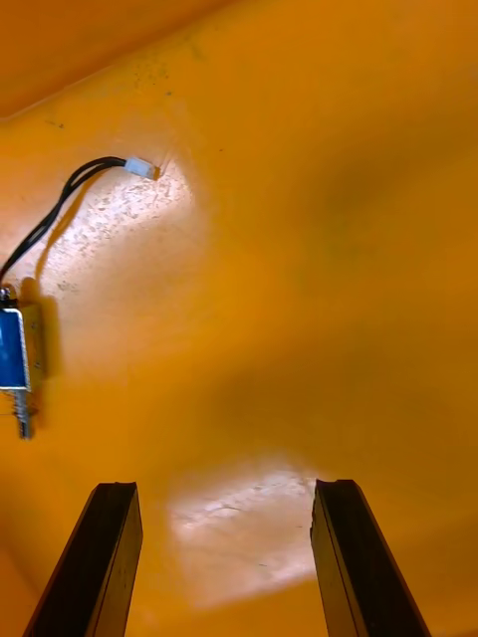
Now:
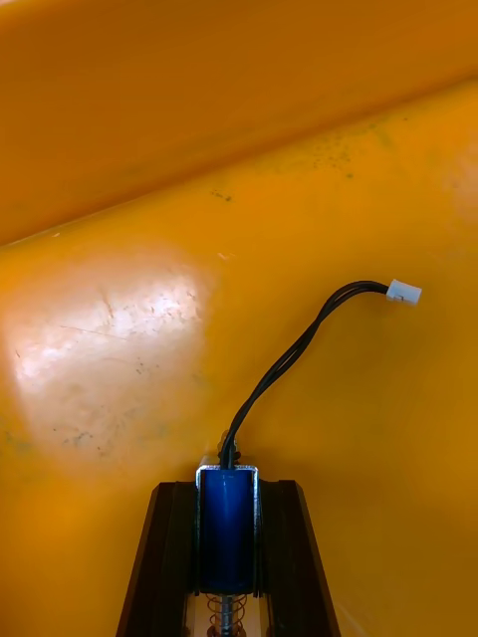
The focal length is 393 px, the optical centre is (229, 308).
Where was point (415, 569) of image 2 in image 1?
[239, 412]
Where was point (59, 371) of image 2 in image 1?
out of view
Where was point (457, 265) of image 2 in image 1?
[268, 173]
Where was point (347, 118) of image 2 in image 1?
[157, 34]
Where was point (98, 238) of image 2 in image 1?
out of view
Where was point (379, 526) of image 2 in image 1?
[212, 385]
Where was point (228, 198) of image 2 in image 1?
[61, 125]
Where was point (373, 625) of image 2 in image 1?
[211, 448]
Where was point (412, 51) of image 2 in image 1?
out of view
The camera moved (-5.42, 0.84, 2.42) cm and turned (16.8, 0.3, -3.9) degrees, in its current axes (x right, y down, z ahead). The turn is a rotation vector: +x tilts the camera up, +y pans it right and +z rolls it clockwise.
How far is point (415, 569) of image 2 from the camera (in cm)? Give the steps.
Match in image 1: (239, 412)
Lens distortion: small
Corrected for the turn = (239, 412) rotated by (-16.8, -0.3, 3.9) degrees = (226, 550)
Disparity in x = 226 − 415 = -189 px
Pixels from centre = 226 − 229 = -3 px
Depth = (focal length × move right − pixels from centre × move ahead) / disparity = (393 × (-5.42) − (-3) × 2.42) / (-189) = (-2130.06 − (-7.26)) / (-189) = -2122.8 / (-189) = 11.2 cm
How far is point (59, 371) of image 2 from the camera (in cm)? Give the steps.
Match in image 1: out of view, so can't triangulate
Estimated depth ≈ 11.8 cm
